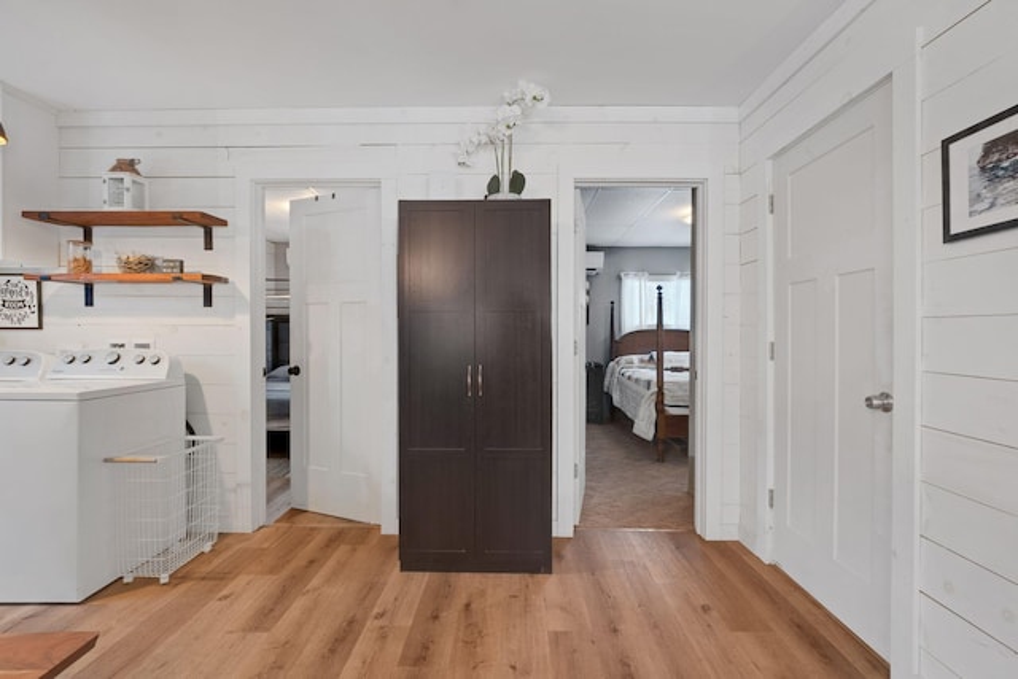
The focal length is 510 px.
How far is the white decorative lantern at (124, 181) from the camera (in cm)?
276.0
